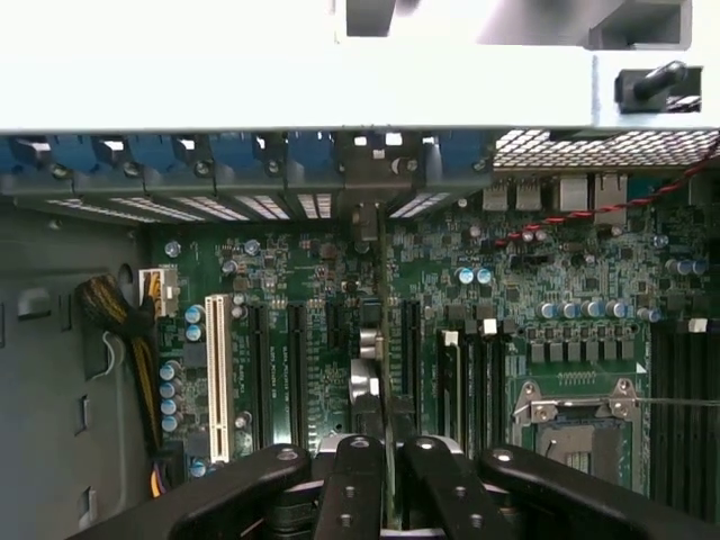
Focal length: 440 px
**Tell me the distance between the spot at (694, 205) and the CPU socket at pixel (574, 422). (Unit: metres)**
Roughly 0.143 meters

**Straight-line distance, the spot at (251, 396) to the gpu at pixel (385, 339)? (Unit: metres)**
Roughly 0.106 meters

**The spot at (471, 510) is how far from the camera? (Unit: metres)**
Roughly 0.079 meters

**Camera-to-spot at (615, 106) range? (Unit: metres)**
Roughly 0.094 meters

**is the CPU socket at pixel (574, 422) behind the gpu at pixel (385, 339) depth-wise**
Yes

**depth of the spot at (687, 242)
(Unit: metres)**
Roughly 0.253 meters

